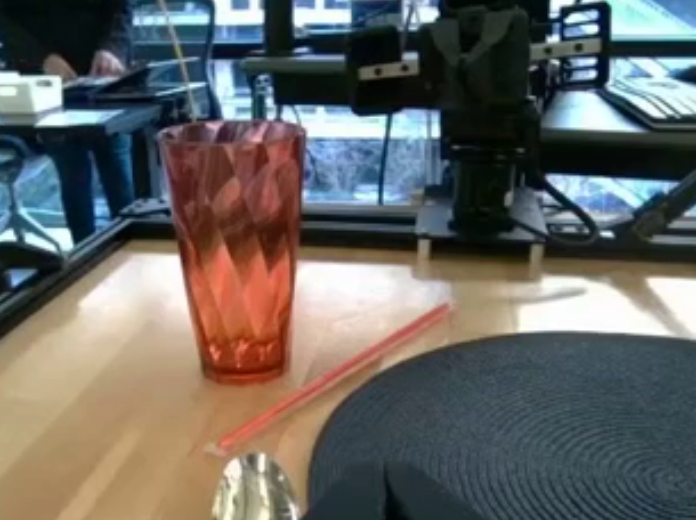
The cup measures 7.5 centimetres across.
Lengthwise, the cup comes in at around 17.6 centimetres.
